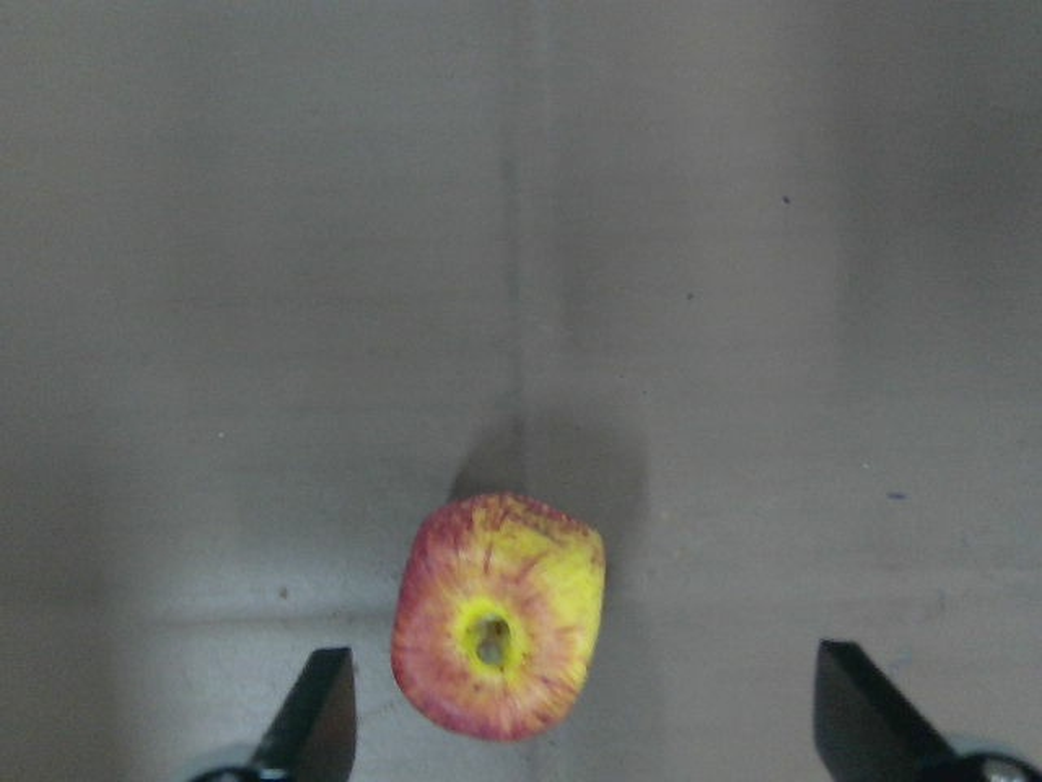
### I'd like to know the width of the apple seen at (497,619).
56 mm

